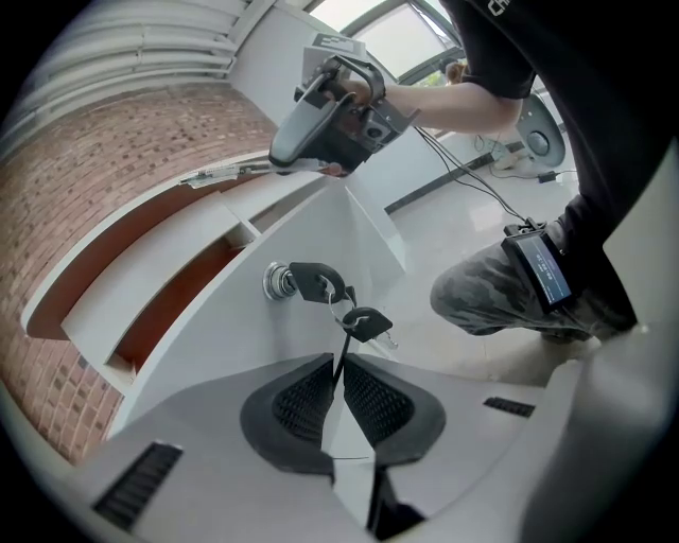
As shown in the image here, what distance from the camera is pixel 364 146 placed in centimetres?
16.8

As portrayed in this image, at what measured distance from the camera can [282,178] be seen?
0.425m

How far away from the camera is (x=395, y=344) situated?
559 millimetres

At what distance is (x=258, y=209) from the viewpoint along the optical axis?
0.328m

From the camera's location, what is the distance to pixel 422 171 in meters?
1.360

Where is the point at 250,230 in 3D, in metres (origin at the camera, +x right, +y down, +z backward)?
(-0.172, -0.082, -0.285)

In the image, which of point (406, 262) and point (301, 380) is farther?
point (406, 262)

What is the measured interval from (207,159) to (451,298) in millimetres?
1446

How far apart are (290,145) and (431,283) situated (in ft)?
2.523

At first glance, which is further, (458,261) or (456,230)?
(456,230)

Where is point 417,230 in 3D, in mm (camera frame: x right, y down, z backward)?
(586, -315, -1113)

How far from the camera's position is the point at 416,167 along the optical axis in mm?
1358

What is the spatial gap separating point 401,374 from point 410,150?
6.086 ft

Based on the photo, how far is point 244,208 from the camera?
0.985 ft

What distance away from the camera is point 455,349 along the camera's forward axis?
429 millimetres

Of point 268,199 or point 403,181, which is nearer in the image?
point 268,199

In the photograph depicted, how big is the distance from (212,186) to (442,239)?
3.498 ft
